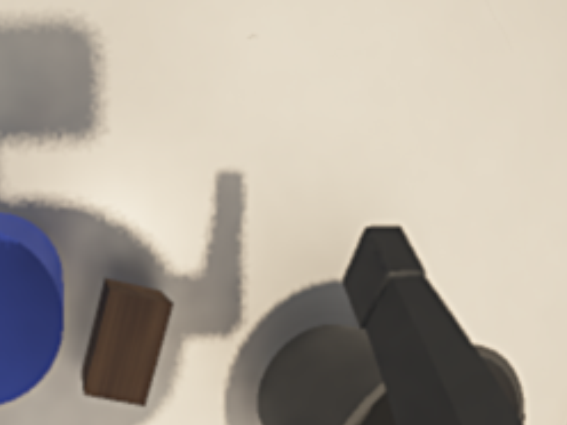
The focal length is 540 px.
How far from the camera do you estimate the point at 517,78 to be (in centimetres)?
26.7

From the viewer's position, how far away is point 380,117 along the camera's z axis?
233 millimetres

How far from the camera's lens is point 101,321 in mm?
169

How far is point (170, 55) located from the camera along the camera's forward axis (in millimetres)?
195

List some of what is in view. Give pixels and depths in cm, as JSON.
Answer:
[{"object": "block", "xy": [124, 343], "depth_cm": 17.1}]

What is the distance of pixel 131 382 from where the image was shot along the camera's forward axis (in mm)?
173

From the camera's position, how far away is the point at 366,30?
22.9 cm

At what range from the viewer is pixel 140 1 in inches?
7.48
